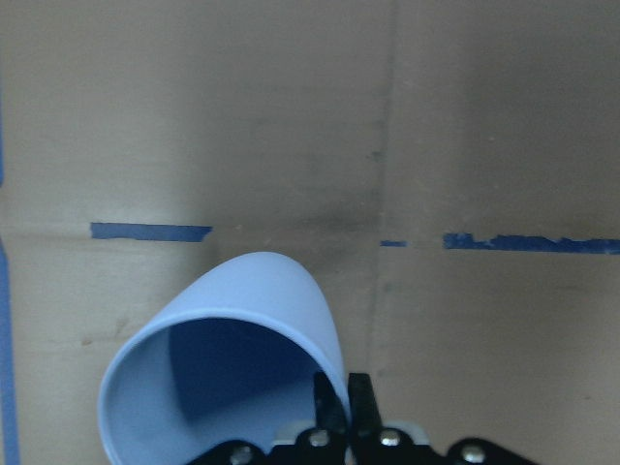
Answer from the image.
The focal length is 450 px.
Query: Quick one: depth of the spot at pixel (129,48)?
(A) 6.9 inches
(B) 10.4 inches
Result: (B)
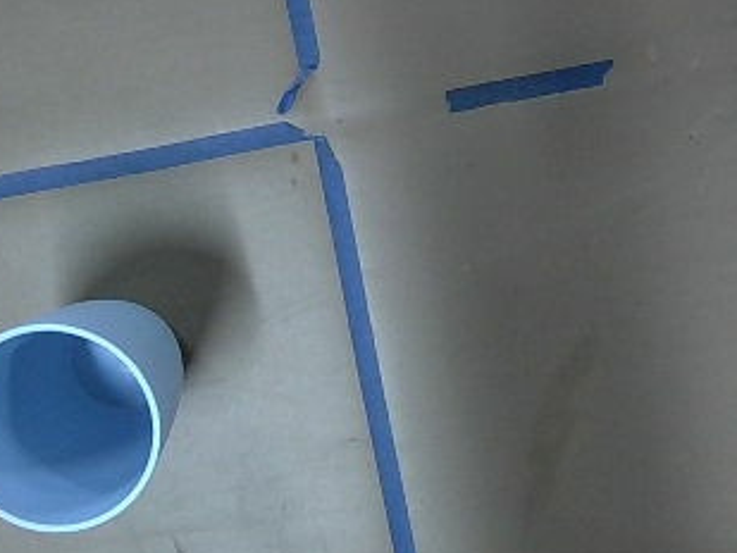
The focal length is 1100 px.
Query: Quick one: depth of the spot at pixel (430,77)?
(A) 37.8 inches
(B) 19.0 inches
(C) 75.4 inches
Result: (B)
